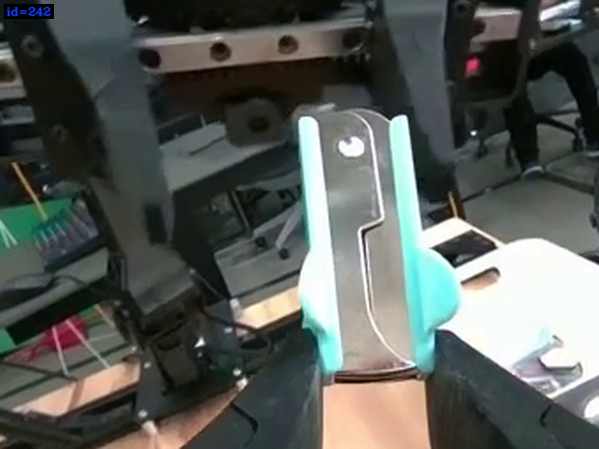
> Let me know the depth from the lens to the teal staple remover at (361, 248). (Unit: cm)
11 centimeters.
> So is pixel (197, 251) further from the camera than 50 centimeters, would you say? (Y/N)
Y.
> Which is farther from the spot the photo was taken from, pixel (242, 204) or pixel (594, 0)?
Pixel (242, 204).
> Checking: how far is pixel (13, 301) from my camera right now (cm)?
99 centimeters.
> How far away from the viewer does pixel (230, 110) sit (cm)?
19 centimeters.
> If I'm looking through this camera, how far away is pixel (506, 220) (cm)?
274 centimeters.
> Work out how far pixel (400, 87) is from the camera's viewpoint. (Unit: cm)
15 centimeters.
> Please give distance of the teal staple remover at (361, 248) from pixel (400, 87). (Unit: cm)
6 centimeters.
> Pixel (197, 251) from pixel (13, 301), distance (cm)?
33 centimeters.
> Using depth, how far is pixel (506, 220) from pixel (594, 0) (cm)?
101 centimeters.
